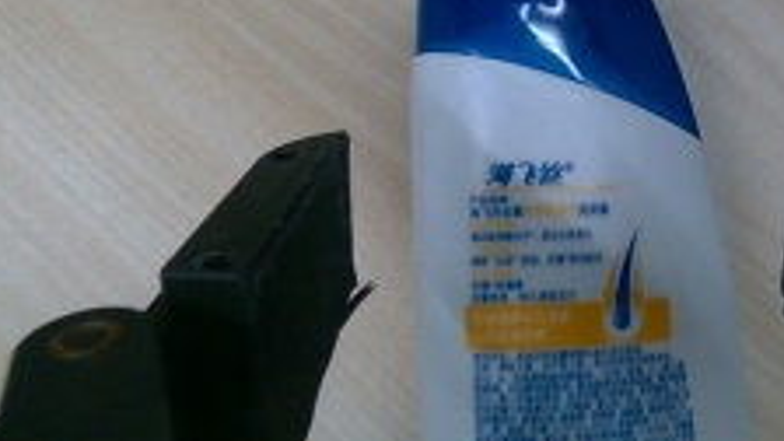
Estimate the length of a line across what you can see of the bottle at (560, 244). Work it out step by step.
Real size ≈ 5.4 cm
Endpoints: (413, 249), (721, 240)
Apparent size = √((721 - 413)² + (249 - 240)²) = 308 px
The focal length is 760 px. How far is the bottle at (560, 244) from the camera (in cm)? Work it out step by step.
Distance = focal length · real size / apparent size = 760 · 5.4 / 308 = 13.3 cm
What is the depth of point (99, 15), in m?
0.167
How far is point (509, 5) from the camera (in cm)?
13.3
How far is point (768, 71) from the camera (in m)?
0.166
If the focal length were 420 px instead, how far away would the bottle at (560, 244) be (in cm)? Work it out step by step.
Distance = focal length · real size / apparent size = 420 · 5.4 / 308 = 7.4 cm
